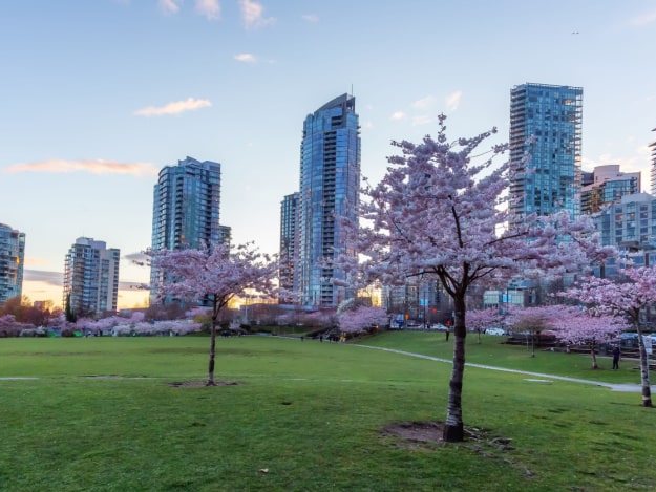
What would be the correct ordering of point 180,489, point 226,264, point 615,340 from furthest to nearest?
point 615,340 > point 226,264 > point 180,489

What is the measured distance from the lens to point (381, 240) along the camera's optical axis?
40.2 feet

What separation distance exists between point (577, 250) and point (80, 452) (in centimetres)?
1104

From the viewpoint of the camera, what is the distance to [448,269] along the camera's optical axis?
40.8 ft

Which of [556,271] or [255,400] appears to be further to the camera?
[255,400]

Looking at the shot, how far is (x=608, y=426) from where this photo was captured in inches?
532

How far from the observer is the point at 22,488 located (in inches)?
289

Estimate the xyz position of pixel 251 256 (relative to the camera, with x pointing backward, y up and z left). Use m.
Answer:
(-21.58, -0.46, 3.35)

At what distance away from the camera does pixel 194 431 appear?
11013 millimetres

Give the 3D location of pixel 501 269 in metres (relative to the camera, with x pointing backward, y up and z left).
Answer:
(-12.10, -0.56, -4.15)

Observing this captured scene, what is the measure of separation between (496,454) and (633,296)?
12.2 m

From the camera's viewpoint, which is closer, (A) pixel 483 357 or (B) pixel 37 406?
(B) pixel 37 406

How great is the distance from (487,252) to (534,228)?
1.47 m

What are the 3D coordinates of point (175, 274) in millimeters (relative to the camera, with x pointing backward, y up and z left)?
(-21623, -1248, 6701)

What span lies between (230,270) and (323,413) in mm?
9079

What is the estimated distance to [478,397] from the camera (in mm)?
18642

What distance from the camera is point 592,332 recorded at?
4271 cm

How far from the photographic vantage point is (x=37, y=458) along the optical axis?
876 cm

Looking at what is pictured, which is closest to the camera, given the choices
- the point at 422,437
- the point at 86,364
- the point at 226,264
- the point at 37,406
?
the point at 422,437

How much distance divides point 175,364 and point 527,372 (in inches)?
1110

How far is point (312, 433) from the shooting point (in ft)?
35.9

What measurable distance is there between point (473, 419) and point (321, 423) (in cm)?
438

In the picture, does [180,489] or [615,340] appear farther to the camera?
[615,340]
